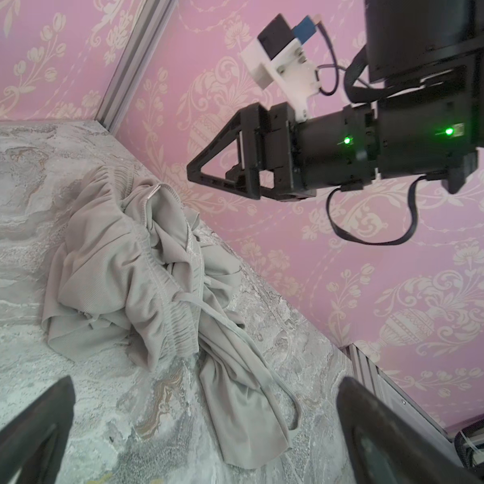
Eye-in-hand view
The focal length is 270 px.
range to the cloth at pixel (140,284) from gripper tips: 18.0cm
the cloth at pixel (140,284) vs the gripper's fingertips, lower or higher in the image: higher
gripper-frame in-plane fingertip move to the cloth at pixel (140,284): 6.0cm left and 6.9cm down
